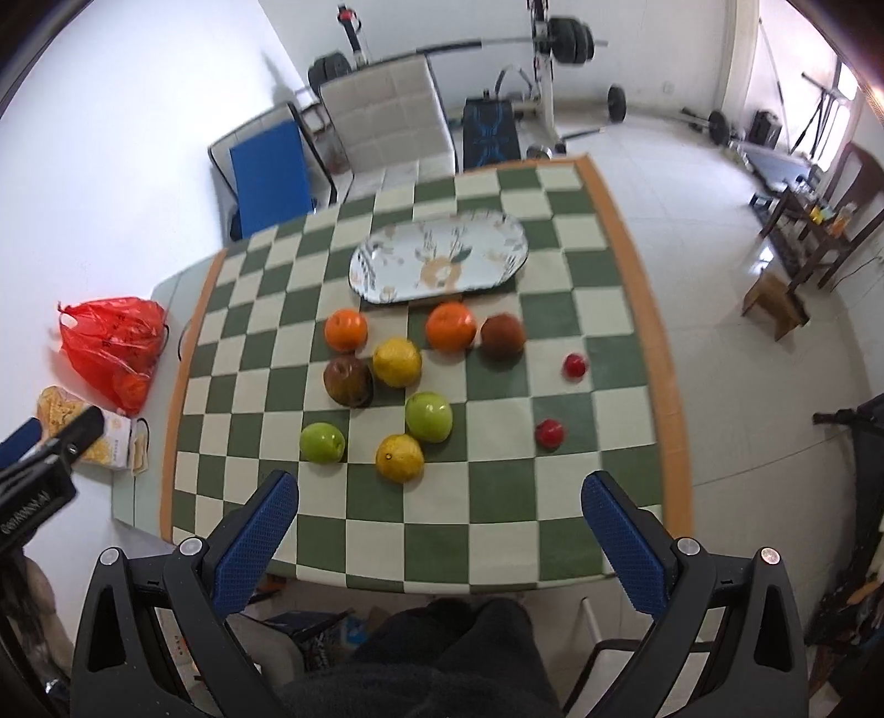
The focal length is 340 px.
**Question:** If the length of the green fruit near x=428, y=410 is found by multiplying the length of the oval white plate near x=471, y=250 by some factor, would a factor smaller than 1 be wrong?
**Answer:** No.

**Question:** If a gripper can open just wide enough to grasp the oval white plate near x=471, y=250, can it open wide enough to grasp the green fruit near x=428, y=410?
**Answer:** Yes.

